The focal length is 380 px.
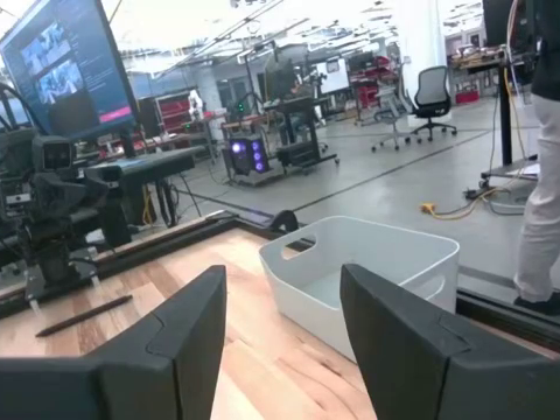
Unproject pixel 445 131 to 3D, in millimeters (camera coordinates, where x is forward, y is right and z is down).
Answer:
(5952, 2486, -1196)

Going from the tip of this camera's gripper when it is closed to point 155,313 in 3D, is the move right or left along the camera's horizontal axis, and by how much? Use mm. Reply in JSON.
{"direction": "left", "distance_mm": 26}

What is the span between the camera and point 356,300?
0.096 metres

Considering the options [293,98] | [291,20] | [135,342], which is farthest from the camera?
[291,20]

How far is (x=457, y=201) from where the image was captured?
10.535 ft

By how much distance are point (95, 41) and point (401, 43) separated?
5.411 m

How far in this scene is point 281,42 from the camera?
5.423 m

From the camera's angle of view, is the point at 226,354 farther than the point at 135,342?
Yes

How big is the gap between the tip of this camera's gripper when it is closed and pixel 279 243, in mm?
386

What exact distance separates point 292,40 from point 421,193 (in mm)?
3157

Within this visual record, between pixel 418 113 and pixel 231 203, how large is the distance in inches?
125.55

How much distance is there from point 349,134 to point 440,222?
3565 mm

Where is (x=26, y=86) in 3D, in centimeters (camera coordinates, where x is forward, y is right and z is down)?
(121.4, -86.7, -42.2)

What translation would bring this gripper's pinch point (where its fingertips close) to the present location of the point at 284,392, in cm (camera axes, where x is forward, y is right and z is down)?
(23.3, 0.2, 14.6)

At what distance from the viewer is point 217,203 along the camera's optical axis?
14.885 ft

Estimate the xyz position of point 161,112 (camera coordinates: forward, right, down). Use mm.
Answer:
(4877, -1570, -1287)

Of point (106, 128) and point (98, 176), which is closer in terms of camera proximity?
point (98, 176)

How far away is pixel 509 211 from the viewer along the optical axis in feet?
9.258

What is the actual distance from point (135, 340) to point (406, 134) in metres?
6.319

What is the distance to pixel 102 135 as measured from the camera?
1.115 meters

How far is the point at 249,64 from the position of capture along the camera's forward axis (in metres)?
5.159

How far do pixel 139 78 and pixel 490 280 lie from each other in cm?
463.1

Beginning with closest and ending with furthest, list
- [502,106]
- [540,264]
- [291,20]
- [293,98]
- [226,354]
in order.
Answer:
1. [226,354]
2. [540,264]
3. [502,106]
4. [293,98]
5. [291,20]

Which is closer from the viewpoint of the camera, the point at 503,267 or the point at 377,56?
the point at 503,267

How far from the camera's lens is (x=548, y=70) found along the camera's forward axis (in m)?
1.257

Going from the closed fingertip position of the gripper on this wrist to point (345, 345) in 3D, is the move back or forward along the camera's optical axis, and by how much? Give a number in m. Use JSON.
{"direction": "forward", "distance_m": 0.251}

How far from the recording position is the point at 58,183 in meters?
0.485
